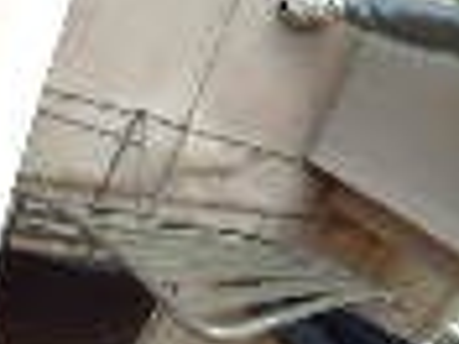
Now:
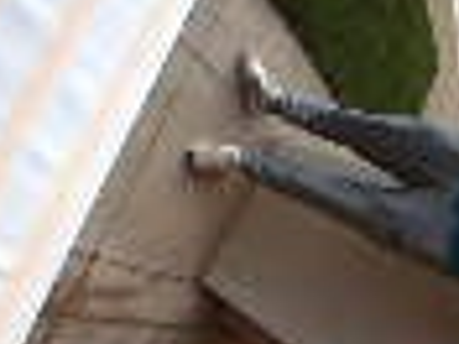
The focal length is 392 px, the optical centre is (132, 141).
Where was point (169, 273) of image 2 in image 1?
[271, 149]
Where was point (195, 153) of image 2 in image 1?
[290, 2]
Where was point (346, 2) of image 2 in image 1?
out of view
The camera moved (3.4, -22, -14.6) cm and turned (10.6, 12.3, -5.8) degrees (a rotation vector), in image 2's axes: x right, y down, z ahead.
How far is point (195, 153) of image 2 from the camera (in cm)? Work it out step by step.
Same point in image 1: (290, 2)
Lens distortion: too large to triangulate
Depth by eye ~ 144.0 cm
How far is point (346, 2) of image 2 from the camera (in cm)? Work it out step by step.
Same point in image 1: out of view, so can't triangulate
Depth by eye ~ 180.8 cm
